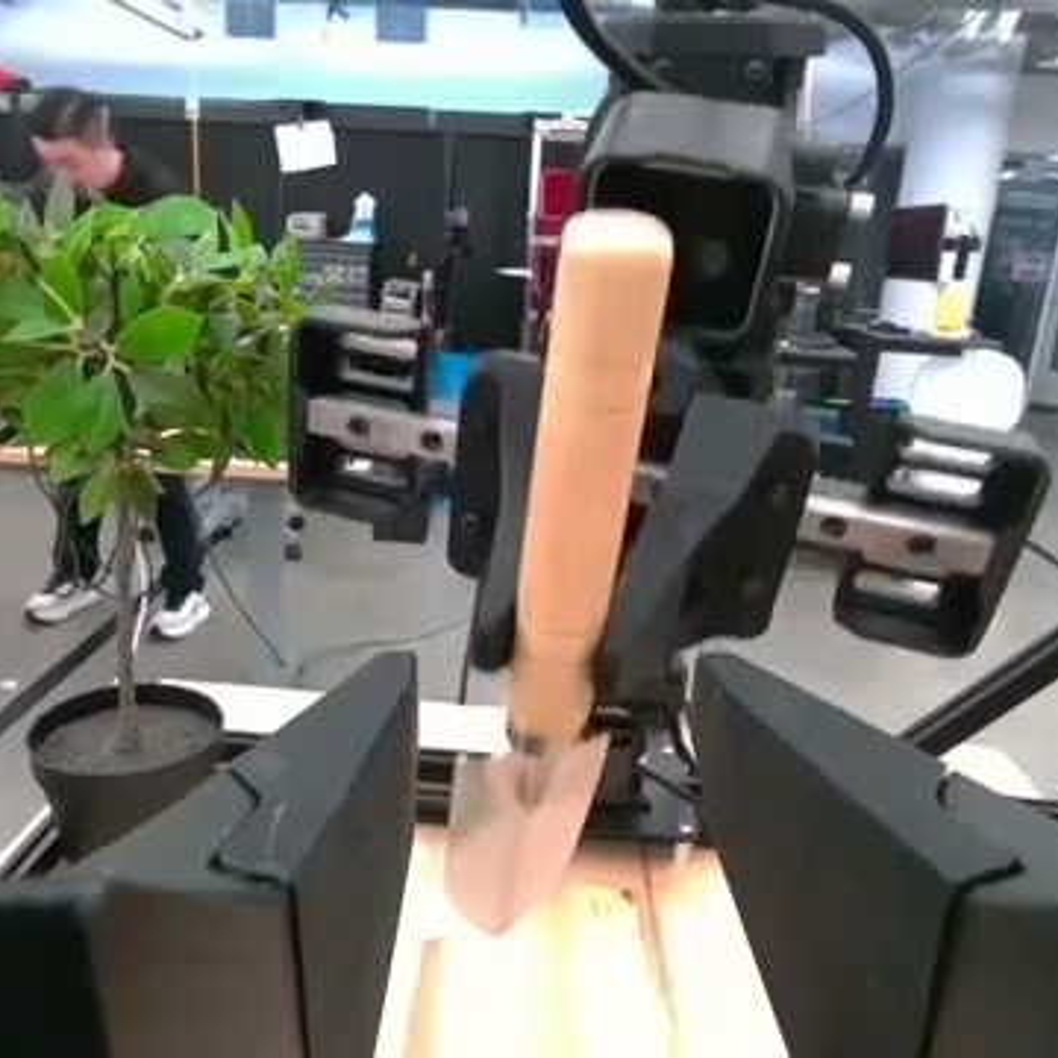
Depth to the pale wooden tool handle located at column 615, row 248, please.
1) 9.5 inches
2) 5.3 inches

2)

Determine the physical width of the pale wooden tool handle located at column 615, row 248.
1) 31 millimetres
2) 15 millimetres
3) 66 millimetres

2)

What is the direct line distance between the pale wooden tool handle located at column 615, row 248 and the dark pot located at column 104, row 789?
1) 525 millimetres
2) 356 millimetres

1)

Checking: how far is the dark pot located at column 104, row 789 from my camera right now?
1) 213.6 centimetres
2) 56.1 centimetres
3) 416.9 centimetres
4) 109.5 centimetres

2)

